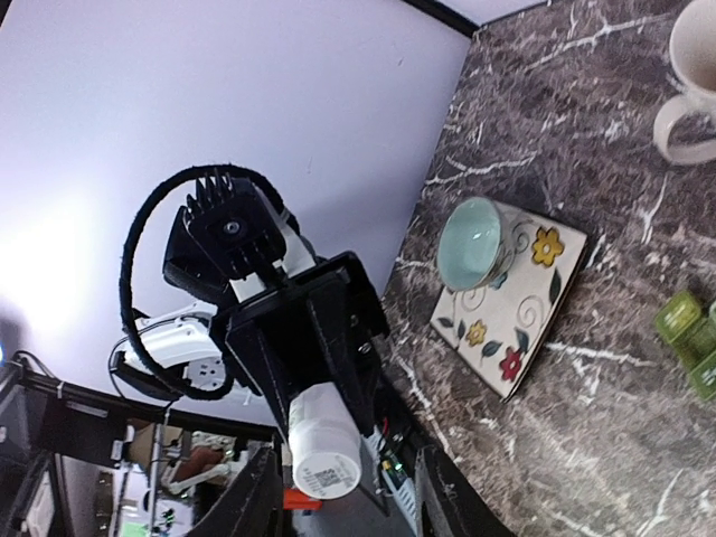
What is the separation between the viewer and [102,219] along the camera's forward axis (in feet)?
2.011

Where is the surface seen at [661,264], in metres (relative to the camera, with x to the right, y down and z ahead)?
(0.289, -0.004, 0.271)

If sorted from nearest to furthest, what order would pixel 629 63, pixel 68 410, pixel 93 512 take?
1. pixel 629 63
2. pixel 68 410
3. pixel 93 512

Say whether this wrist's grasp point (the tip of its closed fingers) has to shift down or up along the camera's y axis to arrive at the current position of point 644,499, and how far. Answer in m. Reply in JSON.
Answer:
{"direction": "down", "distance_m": 0.145}

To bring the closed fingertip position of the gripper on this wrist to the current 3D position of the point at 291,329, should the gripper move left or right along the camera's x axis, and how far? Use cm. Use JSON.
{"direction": "left", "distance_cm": 3.2}

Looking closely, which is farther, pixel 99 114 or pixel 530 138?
pixel 99 114

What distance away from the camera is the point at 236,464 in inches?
51.13

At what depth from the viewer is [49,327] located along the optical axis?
624 mm

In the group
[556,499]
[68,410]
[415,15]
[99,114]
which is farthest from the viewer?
[68,410]

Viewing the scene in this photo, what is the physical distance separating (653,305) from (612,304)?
0.047m

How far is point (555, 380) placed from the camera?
35.4 centimetres

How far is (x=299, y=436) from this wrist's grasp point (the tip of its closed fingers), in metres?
0.050

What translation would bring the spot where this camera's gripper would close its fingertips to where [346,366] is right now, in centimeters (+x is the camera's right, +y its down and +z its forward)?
(-0.1, -0.7, 7.9)

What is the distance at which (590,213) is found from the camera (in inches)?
14.27

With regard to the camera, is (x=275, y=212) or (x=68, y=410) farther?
(x=68, y=410)

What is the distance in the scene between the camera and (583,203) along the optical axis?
374mm

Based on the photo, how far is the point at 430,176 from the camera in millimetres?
710

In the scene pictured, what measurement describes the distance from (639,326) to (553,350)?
106mm

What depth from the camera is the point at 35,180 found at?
547 millimetres

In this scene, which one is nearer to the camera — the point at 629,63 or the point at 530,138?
the point at 629,63

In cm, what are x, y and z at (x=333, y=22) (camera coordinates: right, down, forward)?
(-2.6, -48.0, 64.3)

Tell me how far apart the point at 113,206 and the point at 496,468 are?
73.7cm

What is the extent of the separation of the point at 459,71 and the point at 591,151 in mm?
473

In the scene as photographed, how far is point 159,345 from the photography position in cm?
39.7

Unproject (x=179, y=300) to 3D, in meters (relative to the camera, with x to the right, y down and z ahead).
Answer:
(-0.326, 0.060, 0.696)

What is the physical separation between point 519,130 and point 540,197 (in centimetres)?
12.8

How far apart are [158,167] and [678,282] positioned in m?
0.763
